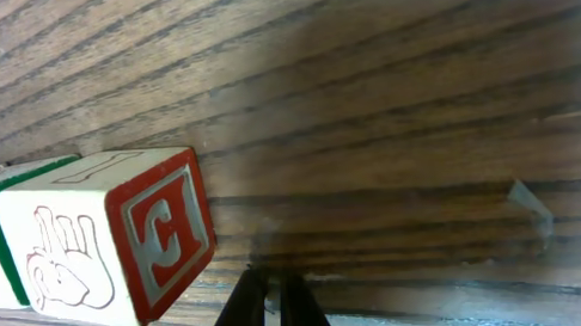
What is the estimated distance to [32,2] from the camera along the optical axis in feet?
0.316

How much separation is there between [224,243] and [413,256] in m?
0.046

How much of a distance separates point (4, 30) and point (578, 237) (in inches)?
5.65

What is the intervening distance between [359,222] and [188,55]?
53mm

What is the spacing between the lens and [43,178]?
8.5 cm

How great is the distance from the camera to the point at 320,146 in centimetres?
8.3

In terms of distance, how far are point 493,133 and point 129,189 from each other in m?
0.069

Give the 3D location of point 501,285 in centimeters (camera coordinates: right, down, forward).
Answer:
(4.3, 2.5, 8.0)

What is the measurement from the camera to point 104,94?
0.098 metres

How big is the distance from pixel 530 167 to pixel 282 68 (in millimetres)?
51

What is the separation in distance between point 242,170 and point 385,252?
3.7cm

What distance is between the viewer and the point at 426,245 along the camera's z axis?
3.26 inches

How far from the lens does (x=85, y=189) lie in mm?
72

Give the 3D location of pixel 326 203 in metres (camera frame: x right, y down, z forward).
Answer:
(0.008, 0.009, 0.087)

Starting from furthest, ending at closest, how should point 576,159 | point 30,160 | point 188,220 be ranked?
point 30,160 → point 188,220 → point 576,159

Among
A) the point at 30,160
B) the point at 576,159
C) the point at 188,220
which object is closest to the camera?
the point at 576,159

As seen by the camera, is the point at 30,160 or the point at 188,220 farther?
the point at 30,160

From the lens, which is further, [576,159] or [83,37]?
[83,37]

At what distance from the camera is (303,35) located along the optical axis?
0.077 meters

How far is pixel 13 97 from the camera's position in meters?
0.109

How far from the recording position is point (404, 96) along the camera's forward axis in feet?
0.243

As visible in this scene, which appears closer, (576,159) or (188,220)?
(576,159)

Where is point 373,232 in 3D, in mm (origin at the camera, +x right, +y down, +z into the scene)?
(18, 15, 86)
